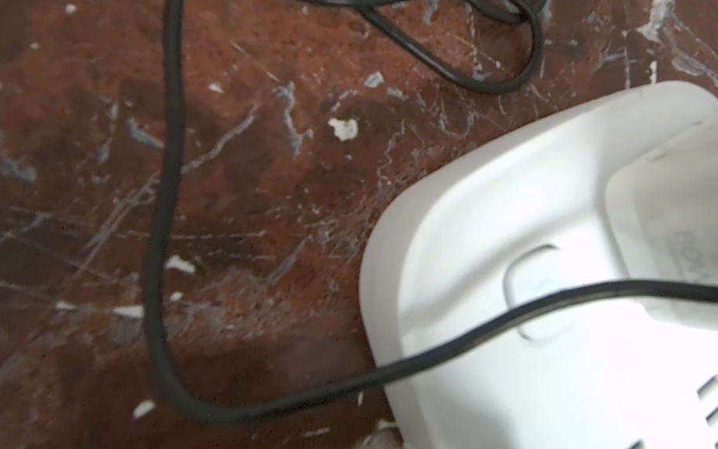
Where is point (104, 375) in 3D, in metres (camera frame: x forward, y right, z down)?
(0.109, -0.046, 0.026)

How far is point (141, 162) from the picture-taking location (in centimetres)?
10.9

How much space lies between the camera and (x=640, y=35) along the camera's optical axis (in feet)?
0.464

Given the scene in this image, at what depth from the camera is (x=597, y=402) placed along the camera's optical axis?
10.2cm

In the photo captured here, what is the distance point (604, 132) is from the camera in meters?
0.102

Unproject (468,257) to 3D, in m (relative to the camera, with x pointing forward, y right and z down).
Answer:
(0.094, 0.020, 0.005)

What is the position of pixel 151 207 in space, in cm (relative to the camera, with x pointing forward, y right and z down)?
(11.0, -3.9, -0.4)

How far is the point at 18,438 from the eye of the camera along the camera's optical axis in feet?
0.348

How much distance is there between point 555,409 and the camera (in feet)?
0.326

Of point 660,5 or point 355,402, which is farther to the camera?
point 660,5

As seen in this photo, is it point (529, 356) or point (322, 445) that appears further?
point (322, 445)

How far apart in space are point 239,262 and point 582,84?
0.097 metres

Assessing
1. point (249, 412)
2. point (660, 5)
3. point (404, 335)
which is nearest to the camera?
point (404, 335)

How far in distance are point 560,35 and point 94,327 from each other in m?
0.124

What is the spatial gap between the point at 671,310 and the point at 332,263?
69mm

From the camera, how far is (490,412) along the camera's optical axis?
9.6 centimetres

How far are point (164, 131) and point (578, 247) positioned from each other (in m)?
0.084

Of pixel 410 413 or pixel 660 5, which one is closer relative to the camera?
pixel 410 413

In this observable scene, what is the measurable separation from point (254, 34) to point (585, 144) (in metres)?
0.072

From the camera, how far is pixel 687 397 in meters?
0.109

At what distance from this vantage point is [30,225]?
105mm

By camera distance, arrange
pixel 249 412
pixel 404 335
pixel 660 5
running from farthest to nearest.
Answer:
pixel 660 5, pixel 249 412, pixel 404 335
